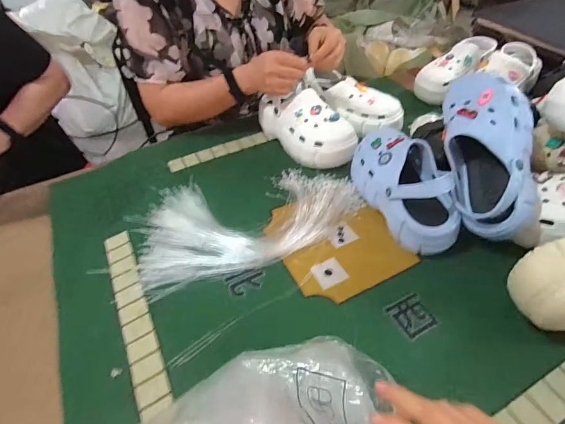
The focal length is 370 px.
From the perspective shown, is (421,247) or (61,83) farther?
(61,83)

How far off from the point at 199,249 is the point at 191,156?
0.28m

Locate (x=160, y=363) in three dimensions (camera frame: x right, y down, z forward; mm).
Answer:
(-157, 197, 494)

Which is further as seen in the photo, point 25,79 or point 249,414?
point 25,79

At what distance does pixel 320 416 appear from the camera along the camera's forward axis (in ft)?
1.00

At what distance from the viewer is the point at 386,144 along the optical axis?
2.061ft

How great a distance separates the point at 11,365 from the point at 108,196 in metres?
0.31

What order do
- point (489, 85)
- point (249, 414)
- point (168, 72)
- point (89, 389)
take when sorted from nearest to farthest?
point (249, 414) → point (89, 389) → point (489, 85) → point (168, 72)

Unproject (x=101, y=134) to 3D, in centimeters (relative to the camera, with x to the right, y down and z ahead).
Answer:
(-104.6, -45.1, 220.3)

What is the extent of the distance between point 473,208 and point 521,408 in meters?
0.26

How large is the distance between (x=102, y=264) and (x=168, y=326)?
192 millimetres

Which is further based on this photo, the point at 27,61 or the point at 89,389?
the point at 27,61

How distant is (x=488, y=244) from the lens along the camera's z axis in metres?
0.54

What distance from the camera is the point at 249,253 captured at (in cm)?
59.9

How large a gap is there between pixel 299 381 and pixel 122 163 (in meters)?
0.64

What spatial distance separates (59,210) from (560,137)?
2.865 ft

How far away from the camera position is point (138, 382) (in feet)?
1.56

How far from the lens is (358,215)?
637mm

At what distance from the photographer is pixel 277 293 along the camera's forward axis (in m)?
0.54

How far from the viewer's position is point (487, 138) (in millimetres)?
501

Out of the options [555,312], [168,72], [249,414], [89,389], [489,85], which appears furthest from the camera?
[168,72]

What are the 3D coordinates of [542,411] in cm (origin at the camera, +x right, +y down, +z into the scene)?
(29.3, 22.5, 40.1)

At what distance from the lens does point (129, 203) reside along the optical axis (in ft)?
2.40
